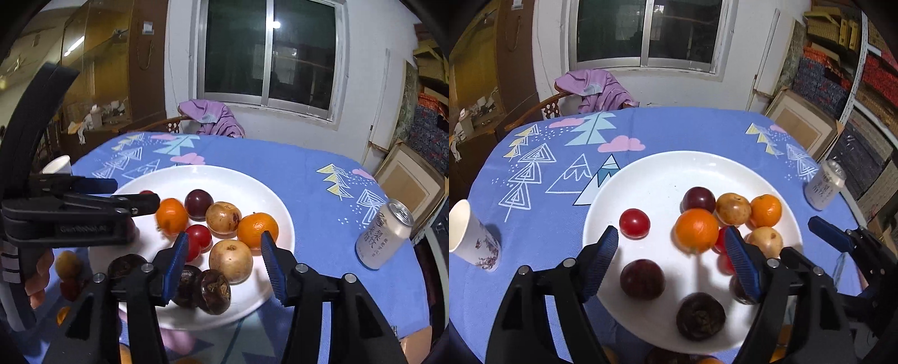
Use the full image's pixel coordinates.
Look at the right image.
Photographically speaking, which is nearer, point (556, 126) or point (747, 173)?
point (747, 173)

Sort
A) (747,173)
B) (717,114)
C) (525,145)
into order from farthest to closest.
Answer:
(717,114) > (525,145) > (747,173)

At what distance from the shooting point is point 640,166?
0.227m

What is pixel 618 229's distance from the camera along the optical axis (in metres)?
0.185

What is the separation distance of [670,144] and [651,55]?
1086mm

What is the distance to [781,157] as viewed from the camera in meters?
0.348

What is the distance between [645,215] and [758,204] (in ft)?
0.438

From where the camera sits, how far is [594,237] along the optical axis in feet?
0.500

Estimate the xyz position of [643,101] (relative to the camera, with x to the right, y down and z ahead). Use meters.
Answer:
(-0.195, -0.606, 1.142)

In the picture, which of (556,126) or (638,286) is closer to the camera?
(638,286)

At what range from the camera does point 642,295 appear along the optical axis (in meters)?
0.118

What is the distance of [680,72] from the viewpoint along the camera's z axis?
103.1cm

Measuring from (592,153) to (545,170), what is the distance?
0.093 meters

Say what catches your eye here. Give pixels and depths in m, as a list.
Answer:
- white plate (662, 179): 0.240 m
- tabletop (674, 132): 0.350 m

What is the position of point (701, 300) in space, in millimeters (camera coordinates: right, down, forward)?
(27, 99, 122)

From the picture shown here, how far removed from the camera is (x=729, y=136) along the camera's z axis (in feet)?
1.214

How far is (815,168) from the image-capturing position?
33.7 centimetres

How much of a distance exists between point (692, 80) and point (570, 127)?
41.14 inches
